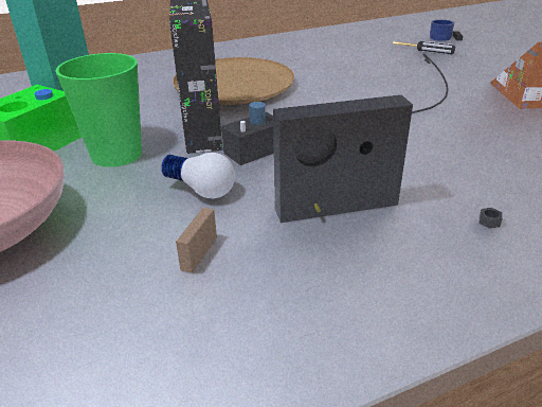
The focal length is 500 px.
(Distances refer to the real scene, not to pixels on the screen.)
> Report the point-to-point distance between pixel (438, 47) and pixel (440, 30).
around 86 millimetres
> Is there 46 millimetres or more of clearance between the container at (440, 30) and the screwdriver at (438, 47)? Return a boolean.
true
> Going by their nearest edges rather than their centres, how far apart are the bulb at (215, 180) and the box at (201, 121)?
around 59 millimetres
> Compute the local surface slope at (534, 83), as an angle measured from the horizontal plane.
around 90 degrees
